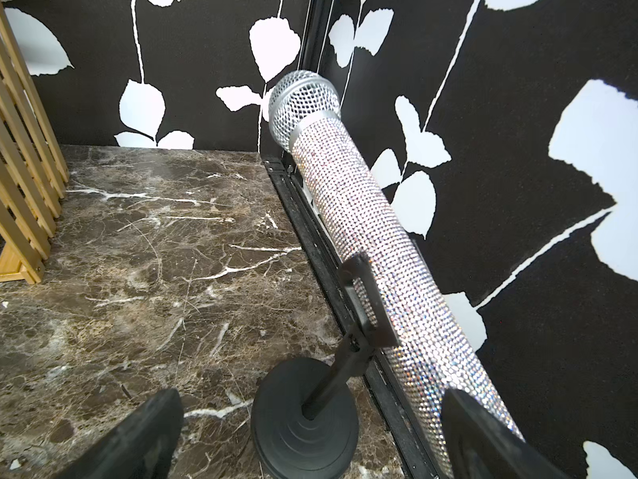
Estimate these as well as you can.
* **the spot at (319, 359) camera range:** 13.0 in
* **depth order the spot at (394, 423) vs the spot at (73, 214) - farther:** The spot at (73, 214)
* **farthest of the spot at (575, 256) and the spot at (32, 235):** The spot at (32, 235)
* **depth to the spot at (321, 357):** 13.1 in
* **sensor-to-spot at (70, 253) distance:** 13.1 in
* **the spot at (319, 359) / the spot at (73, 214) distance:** 15.6 in
